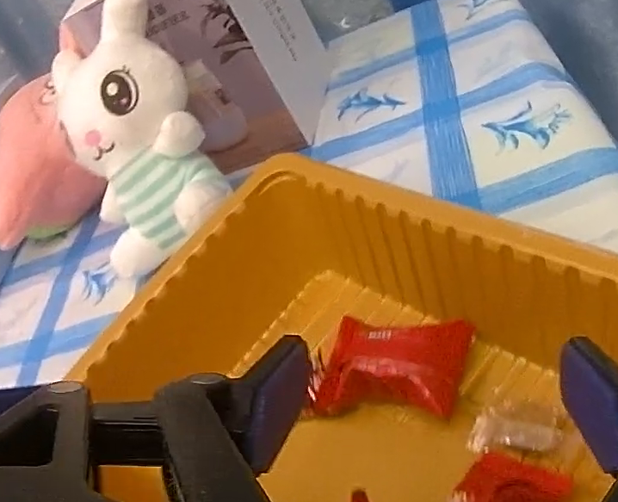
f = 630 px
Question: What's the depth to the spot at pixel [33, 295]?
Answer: It's 56.3 centimetres away.

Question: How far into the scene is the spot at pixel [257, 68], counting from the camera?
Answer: I'd say 46.3 centimetres.

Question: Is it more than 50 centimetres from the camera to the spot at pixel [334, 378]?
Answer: no

